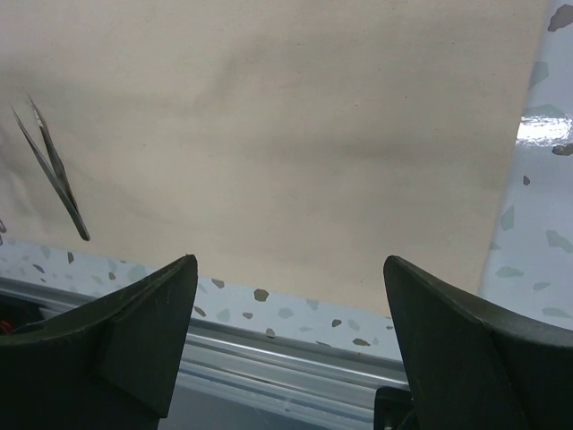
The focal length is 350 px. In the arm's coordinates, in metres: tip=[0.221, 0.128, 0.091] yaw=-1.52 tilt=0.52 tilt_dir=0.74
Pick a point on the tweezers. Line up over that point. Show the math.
Tweezers: pixel (55, 172)
Going straight down, the gripper lands at: (336, 192)
Gap right in the picture ≈ -0.240 m
Gap up in the picture ≈ -0.015 m (measured parallel to the ground, though from here the point appears above the landing spot)
Picture right, in the arm's axes = (cos(yaw), sin(yaw)) = (cos(-1.52), sin(-1.52)) = (0.051, -0.999)
Picture up, in the arm's axes = (-sin(yaw), cos(yaw)) = (0.999, 0.051)
Move = gap right · picture right + gap up · picture up = -0.240 · (0.051, -0.999) + (-0.015) · (0.999, 0.051) = (-0.027, 0.239) m
Goal = tip + move = (0.221, 0.128) + (-0.027, 0.239) = (0.194, 0.367) m
Distance to move = √((-0.027)² + 0.239²) = 0.241 m
Lined up to begin with (within 0.02 m)? 0.241 ≥ 0.02, so no
